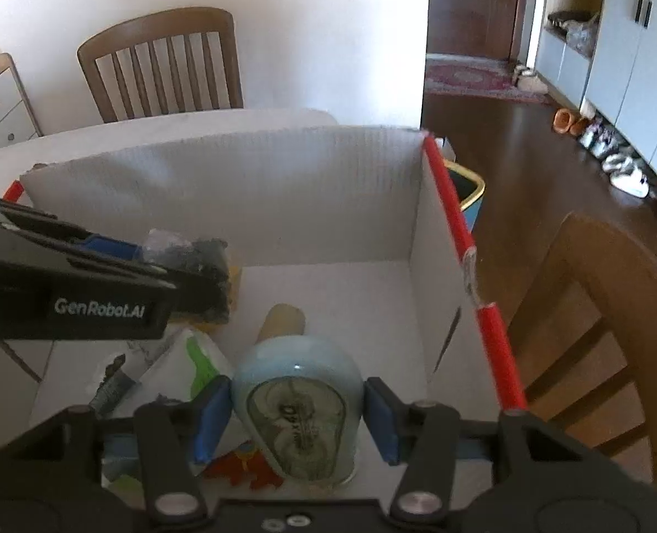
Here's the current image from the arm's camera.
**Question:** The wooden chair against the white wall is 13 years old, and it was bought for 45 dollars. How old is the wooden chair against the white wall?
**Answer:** The chair is 13 years old.

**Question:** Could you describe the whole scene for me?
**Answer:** A black gripper with blue pads reaches into an open white box with red edging, where a pale blue rounded object sits among several other small items. Around the box are wooden chairs and a light-coloured table against a white wall. In the background, a dark wood floor leads past white cabinets and a row of shoes to a reddish rug by a door.

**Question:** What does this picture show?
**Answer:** It shows a black gripper over an open white box of assorted small items, in a home with wooden chairs and a dark wood floor.

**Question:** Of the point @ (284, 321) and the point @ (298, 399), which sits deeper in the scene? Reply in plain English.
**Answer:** the point @ (284, 321)

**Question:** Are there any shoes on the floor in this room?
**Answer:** Yes, along the cabinets.

